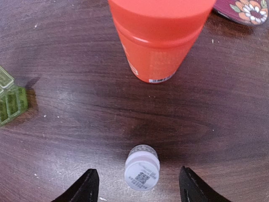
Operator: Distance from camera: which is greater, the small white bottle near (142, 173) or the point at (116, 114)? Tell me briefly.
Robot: Looks like the point at (116, 114).
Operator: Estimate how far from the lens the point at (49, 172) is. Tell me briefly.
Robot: Around 0.147 m.
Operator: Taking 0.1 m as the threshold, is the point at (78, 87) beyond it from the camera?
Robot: yep
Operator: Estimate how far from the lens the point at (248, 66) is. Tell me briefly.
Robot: Approximately 0.142 m.
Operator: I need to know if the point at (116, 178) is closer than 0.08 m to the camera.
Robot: nope
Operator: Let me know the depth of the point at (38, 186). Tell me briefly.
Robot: About 0.146 m.
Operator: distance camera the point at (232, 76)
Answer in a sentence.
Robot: The camera is 0.143 m from the point at (232, 76).
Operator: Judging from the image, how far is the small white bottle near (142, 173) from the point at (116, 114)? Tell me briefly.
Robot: Looks like 0.072 m.
